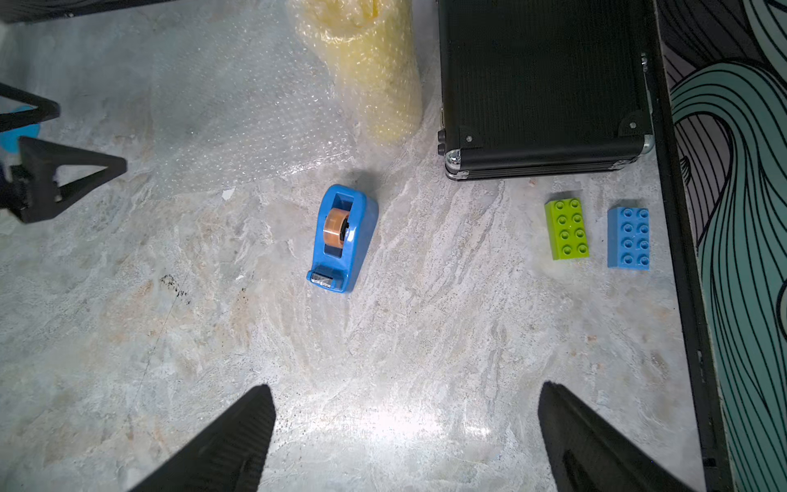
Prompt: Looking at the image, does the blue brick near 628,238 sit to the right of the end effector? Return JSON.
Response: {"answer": true}

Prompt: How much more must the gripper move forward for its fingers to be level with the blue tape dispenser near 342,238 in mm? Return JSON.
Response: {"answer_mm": 226}

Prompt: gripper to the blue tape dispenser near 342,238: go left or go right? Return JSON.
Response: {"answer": "left"}

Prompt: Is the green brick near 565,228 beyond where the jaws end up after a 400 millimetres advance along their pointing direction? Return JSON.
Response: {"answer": false}

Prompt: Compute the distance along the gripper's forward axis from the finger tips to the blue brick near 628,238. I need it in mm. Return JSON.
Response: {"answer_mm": 217}

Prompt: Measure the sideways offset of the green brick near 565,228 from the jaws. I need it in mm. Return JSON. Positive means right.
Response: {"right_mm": 187}

